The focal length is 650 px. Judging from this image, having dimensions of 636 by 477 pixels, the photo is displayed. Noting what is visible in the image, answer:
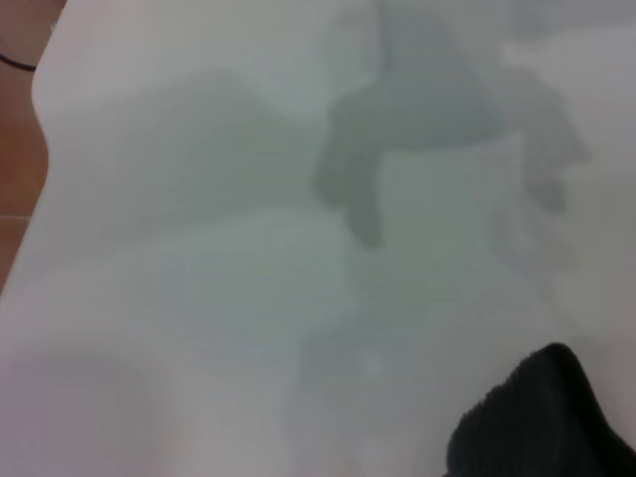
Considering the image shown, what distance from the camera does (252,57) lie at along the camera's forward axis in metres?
0.308

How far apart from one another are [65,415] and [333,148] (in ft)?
0.480

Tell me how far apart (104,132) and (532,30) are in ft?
0.671

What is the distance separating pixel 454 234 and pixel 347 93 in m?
0.086

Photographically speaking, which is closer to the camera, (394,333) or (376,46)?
(394,333)

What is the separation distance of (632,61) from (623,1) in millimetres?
41

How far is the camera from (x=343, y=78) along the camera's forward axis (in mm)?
301

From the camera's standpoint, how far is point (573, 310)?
24.1 cm

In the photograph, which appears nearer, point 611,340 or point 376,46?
point 611,340

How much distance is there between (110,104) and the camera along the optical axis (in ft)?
0.967

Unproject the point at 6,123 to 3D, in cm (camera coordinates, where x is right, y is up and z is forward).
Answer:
(-63.6, 23.6, 135.9)

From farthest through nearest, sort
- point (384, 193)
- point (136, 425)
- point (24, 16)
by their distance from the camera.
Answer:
point (24, 16)
point (384, 193)
point (136, 425)

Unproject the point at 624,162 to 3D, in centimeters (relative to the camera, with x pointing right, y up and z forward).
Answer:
(12.9, 3.2, 27.4)

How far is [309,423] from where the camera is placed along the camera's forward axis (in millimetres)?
222

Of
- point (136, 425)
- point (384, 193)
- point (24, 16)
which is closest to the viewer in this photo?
point (136, 425)

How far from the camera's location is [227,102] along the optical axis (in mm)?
295

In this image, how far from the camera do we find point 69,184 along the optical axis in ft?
0.896

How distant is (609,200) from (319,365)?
0.448 feet

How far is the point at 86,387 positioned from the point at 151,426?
0.028 m

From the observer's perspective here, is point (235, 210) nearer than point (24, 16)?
Yes

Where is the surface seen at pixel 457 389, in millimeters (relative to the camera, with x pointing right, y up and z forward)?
(49, -52, 227)

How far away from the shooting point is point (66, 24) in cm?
32.2

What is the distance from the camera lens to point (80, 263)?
0.834ft
